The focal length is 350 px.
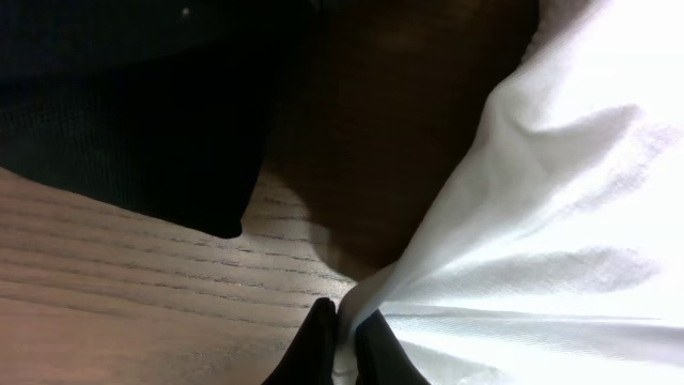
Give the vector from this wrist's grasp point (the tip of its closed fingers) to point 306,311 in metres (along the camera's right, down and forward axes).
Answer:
(-0.014, 0.012, 0.039)

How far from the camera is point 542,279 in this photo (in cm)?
12.7

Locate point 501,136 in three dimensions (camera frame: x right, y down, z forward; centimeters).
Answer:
(4.9, -1.8, 10.8)

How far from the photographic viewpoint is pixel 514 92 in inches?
4.01

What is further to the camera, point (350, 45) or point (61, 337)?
point (61, 337)

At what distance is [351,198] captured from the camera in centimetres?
11.8

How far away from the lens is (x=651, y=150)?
11.5 centimetres

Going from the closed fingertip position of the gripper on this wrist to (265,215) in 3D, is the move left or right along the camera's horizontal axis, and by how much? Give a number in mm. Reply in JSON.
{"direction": "left", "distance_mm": 26}

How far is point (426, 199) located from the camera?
120 millimetres

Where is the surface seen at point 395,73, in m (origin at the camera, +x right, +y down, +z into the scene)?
(0.015, -0.036, 0.103)

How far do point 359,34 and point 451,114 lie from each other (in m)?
0.04

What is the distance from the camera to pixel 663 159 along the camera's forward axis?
11.7cm

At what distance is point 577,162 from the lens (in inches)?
4.43

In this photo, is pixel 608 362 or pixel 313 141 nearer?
pixel 313 141

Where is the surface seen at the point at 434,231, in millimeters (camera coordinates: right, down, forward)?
(30, 13, 117)

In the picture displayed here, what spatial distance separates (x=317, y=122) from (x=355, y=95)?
0.01 m

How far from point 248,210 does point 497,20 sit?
0.10m

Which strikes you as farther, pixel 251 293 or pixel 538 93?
pixel 251 293

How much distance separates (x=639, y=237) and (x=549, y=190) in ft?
0.15

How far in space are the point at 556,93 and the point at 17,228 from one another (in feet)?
0.57

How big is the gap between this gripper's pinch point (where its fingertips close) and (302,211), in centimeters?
3.8

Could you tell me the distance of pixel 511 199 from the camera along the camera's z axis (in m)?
0.12

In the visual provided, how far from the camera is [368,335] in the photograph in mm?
70

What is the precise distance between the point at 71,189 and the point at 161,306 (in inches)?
2.56

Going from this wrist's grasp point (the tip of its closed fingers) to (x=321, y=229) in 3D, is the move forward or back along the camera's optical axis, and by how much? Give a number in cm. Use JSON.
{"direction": "forward", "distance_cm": 2.6}
